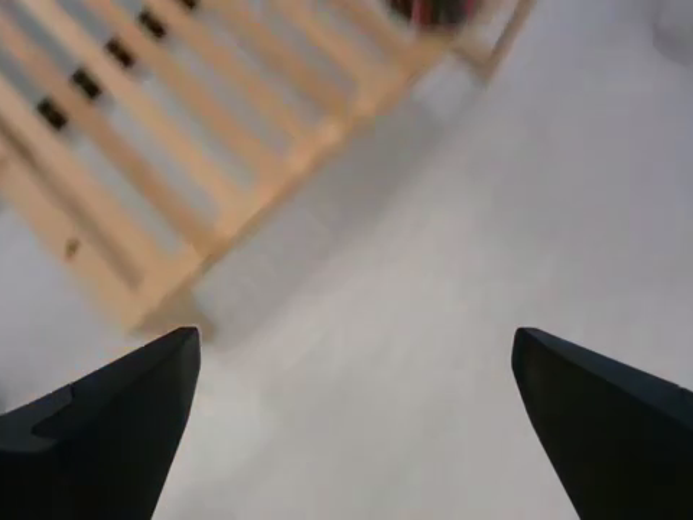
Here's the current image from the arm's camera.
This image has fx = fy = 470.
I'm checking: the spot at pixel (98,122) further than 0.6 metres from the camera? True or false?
False

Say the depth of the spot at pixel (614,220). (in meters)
Roughly 0.453 metres.

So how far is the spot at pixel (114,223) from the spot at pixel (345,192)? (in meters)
~0.234 metres

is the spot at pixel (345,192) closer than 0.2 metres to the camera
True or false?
False

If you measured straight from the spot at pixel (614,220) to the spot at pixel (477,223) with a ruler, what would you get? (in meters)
Around 0.129 metres, point to point.

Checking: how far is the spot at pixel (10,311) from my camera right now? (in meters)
Around 0.389 metres.

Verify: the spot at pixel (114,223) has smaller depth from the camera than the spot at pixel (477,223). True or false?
True

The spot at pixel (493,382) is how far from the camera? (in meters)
Roughly 0.411 metres from the viewpoint.

